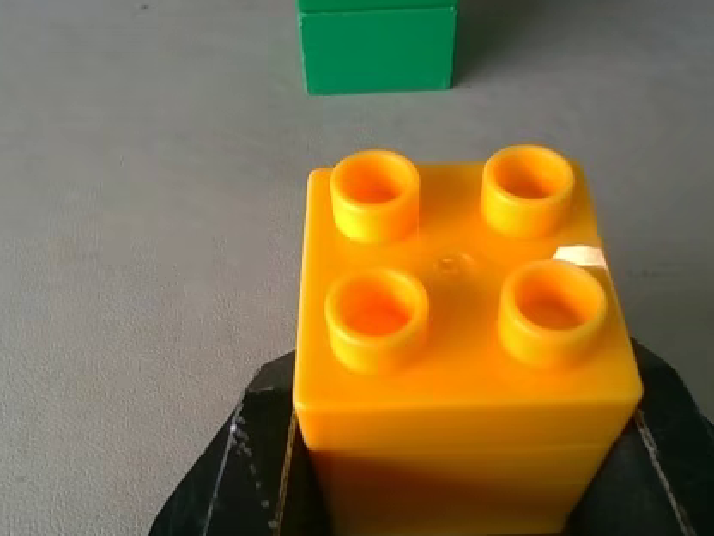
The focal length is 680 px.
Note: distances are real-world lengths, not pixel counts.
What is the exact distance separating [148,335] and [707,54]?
0.435 feet

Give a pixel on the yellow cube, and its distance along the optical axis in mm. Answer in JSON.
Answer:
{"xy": [462, 354], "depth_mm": 67}

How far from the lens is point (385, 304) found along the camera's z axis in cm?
7.0

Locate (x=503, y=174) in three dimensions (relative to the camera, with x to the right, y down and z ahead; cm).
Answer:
(1.7, -1.1, 8.1)

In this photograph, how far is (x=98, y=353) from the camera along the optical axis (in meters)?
0.11

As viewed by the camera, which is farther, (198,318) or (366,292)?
(198,318)

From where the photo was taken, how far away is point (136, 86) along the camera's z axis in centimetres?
15.5

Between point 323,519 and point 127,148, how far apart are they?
9.2 centimetres

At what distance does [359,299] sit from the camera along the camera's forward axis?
0.07 meters

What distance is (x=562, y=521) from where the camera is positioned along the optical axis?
0.08 metres

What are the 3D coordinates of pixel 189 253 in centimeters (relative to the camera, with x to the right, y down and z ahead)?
(-2.9, -0.2, 12.0)

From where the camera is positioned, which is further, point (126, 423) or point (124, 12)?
point (124, 12)

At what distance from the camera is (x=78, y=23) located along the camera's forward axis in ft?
0.57

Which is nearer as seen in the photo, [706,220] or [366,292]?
[366,292]

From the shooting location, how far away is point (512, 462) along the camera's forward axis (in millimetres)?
71

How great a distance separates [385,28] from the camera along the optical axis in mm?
140

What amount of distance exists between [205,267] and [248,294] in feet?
0.03

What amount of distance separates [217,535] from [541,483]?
3.7 cm
